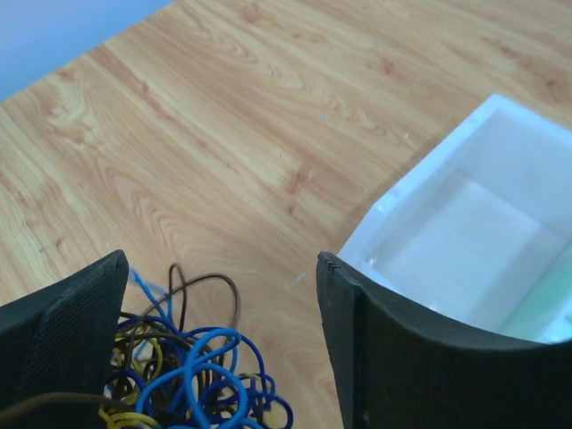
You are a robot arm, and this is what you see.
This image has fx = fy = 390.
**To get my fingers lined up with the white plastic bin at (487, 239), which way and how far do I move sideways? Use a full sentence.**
To be in line with the white plastic bin, the fingertips should slide 20.7 centimeters right.

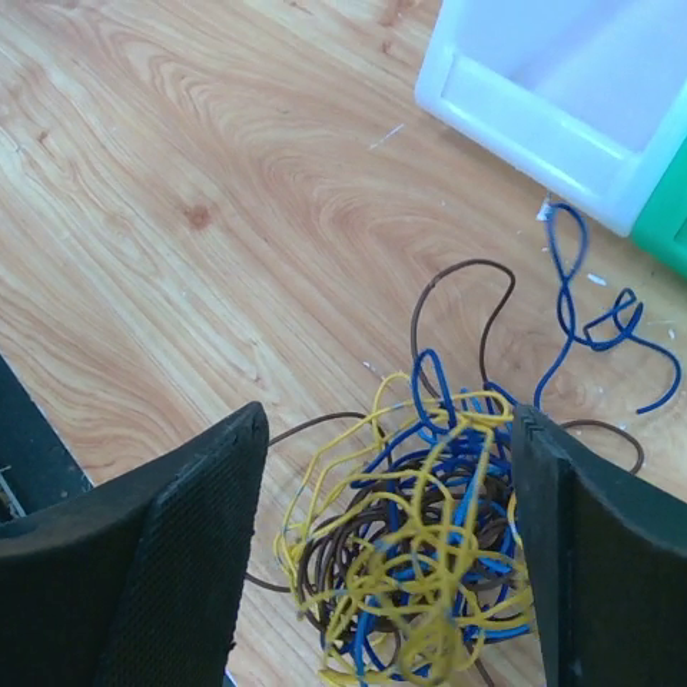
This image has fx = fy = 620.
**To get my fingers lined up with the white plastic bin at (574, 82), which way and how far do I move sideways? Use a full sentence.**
To be in line with the white plastic bin at (574, 82), the fingertips should slide 8.6 centimeters right.

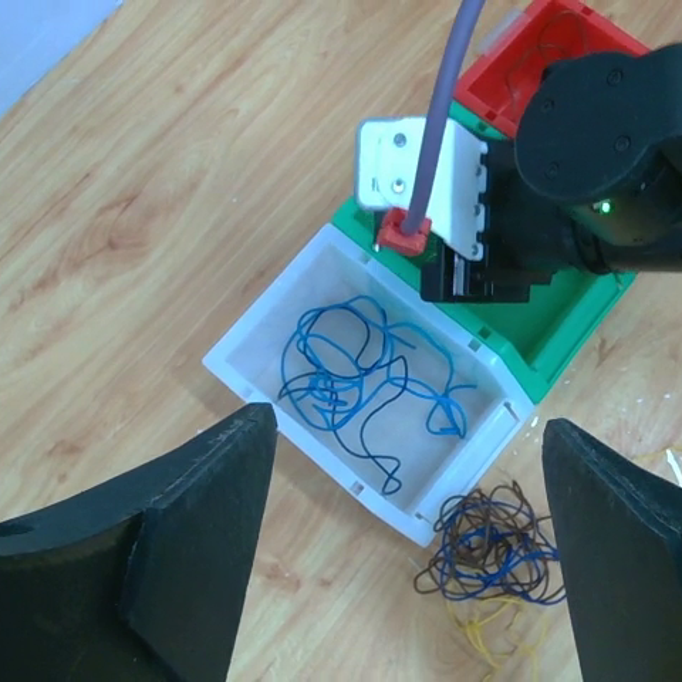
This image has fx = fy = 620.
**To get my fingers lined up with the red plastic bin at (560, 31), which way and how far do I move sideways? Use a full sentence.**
To be in line with the red plastic bin at (560, 31), the fingertips should slide 10.5 centimeters right.

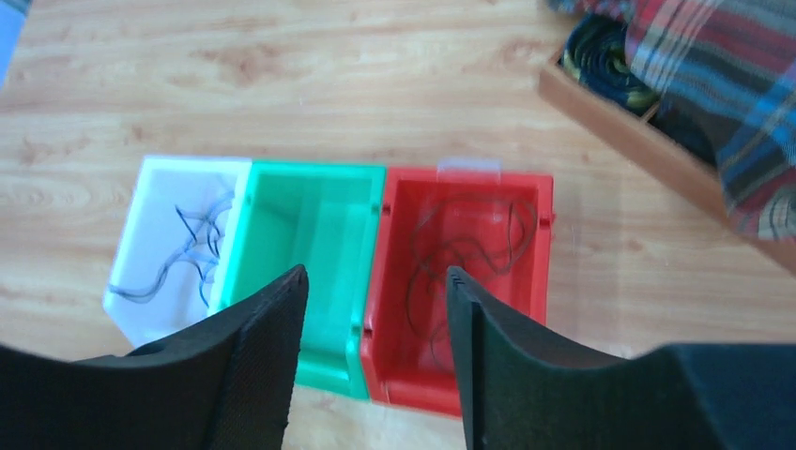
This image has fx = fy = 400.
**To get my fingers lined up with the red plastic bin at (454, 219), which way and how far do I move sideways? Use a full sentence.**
To be in line with the red plastic bin, the fingertips should slide 6.0 centimeters right.

